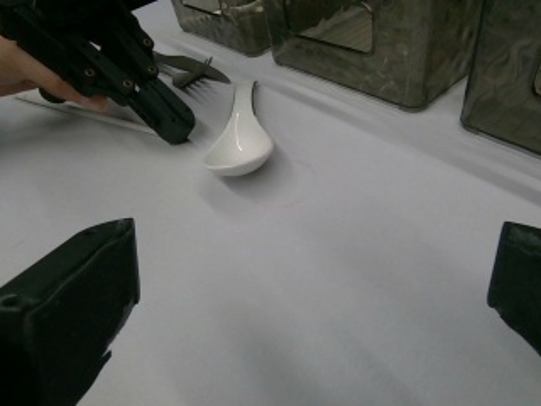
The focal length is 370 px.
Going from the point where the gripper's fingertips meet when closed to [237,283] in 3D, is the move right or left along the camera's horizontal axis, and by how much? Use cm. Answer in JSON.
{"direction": "left", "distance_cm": 2.6}

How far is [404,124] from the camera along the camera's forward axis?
228 millimetres

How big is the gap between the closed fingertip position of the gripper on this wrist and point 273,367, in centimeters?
6.5

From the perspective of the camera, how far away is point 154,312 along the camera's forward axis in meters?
0.171

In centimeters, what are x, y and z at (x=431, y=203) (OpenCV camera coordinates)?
(8.0, 0.0, 18.1)

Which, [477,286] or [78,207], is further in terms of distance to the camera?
[78,207]

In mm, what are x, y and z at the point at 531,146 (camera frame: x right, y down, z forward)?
(137, -30, 189)

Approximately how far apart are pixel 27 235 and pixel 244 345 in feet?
0.544

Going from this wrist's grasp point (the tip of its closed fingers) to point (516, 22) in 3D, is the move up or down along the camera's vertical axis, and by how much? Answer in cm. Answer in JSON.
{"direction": "up", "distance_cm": 8.9}

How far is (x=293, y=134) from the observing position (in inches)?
9.65

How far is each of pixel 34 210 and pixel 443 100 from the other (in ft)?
0.918

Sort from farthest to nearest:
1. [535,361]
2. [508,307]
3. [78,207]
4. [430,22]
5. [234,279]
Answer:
[78,207] → [430,22] → [234,279] → [535,361] → [508,307]

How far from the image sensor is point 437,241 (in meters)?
0.166

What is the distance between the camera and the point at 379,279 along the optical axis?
159mm

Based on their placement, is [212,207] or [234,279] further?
[212,207]

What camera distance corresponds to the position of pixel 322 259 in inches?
6.76

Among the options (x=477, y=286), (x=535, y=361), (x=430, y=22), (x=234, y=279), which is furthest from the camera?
(x=430, y=22)

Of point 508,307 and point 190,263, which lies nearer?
point 508,307

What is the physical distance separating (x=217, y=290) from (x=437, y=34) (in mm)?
185

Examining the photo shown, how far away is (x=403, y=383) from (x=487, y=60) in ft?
0.527

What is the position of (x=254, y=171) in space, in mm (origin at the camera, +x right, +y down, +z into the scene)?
(-10, -19, 227)

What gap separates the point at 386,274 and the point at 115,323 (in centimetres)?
11.9

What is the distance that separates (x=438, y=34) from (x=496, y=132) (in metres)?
0.065

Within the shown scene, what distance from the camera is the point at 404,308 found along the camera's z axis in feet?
0.483

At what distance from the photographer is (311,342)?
0.479 ft

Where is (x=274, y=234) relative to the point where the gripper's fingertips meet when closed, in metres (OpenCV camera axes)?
(-0.008, 0.009, 0.076)

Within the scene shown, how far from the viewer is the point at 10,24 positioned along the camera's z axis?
21.6 centimetres
